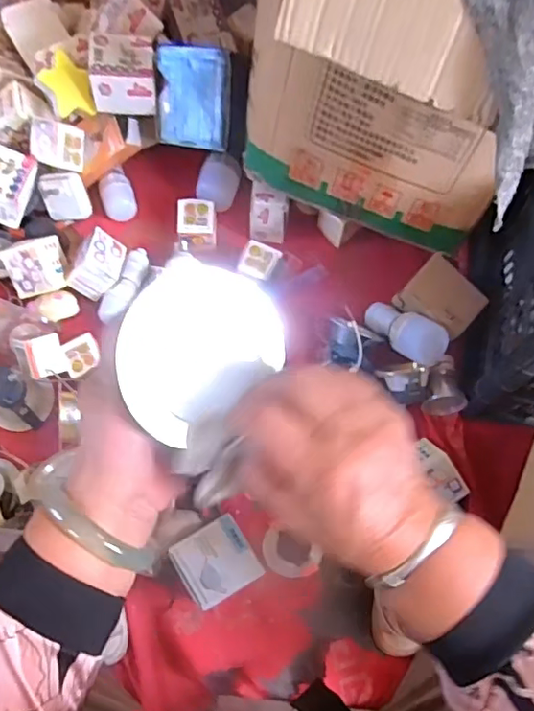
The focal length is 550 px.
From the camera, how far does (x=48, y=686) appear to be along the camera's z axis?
0.872 ft

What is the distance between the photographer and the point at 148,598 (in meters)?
0.750

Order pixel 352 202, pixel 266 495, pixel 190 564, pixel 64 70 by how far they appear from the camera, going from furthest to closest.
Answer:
pixel 64 70 > pixel 352 202 > pixel 190 564 > pixel 266 495

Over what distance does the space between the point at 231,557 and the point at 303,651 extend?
0.623 ft

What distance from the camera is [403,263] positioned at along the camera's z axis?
98.7cm

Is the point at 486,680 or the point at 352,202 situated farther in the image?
the point at 352,202

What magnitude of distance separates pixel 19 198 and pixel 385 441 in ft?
2.535

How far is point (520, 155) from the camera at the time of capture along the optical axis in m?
0.590

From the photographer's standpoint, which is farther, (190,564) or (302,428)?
(190,564)

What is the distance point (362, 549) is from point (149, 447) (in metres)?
0.126

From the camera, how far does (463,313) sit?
2.682 feet

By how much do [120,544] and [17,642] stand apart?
7.1 cm

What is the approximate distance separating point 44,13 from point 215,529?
2.546 feet

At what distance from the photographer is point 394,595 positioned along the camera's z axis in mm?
270

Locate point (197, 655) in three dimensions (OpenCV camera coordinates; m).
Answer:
(-0.104, 0.443, 0.731)

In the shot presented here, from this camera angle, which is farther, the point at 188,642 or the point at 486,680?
the point at 188,642

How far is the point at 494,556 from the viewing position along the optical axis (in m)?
0.276

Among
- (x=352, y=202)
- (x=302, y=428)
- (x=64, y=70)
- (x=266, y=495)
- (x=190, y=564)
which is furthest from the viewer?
(x=64, y=70)

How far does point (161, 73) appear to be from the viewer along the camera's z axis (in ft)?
2.877

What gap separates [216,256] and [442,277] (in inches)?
14.47

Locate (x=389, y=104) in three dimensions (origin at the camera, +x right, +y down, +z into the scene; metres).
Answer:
(0.137, -0.257, 0.695)

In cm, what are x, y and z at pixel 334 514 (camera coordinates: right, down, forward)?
(3.2, 7.7, 25.0)

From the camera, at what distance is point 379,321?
0.877 m
